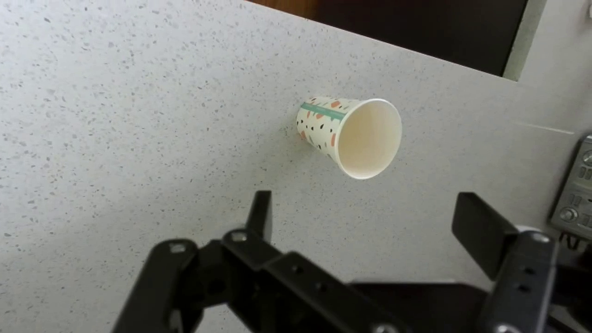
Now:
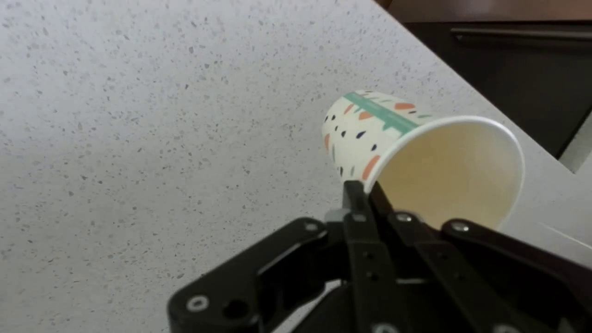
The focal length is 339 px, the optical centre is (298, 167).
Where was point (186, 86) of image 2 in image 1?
[207, 129]
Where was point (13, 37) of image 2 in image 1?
[97, 140]
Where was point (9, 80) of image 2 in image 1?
[102, 166]
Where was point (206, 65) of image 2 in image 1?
[216, 111]
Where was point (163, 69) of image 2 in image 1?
[190, 124]
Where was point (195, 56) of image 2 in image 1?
[207, 107]
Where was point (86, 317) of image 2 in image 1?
hidden
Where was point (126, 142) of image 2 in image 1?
[182, 178]
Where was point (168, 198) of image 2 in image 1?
[219, 205]
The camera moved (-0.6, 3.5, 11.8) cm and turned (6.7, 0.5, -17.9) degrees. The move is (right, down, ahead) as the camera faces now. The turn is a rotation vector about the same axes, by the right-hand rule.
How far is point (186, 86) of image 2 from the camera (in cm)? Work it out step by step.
In image 1: (207, 129)
Lens distortion: small
Without the rotation = (207, 129) rotated by (-6.7, -0.5, 17.9) degrees = (215, 142)
Parallax in y = 142 - 86 = 56 px
Pixels from centre = 142 - 167 = -25 px
Depth = (focal length × move down - pixels from centre × move ahead) / parallax = (339 × 3.5 - (-25) × 11.8) / 56 = (1186.5 - (-295)) / 56 = 1481.5 / 56 = 26.5 cm
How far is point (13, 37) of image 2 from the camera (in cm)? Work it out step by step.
In image 1: (97, 140)
Lens distortion: small
Without the rotation = (97, 140) rotated by (-6.7, -0.5, 17.9) degrees = (107, 119)
Parallax in x = 107 - 13 = 94 px
Pixels from centre = 107 - 298 = -191 px
Depth = (focal length × move right - pixels from centre × move ahead) / parallax = (339 × (-0.6) - (-191) × 11.8) / 94 = (-203.4 - (-2253.8)) / 94 = 2050.4 / 94 = 21.8 cm
